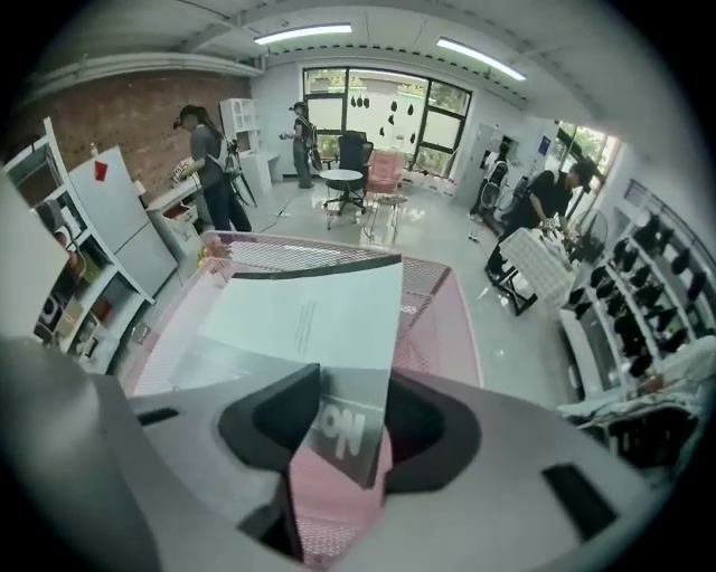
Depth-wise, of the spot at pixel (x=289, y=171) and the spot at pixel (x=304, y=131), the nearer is the spot at pixel (x=304, y=131).
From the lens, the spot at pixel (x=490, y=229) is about 2.68 m away.
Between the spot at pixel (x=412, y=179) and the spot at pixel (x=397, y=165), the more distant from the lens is the spot at pixel (x=412, y=179).
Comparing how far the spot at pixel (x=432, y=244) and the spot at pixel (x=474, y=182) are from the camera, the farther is the spot at pixel (x=474, y=182).
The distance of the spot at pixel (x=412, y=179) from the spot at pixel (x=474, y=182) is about 1.39 m.
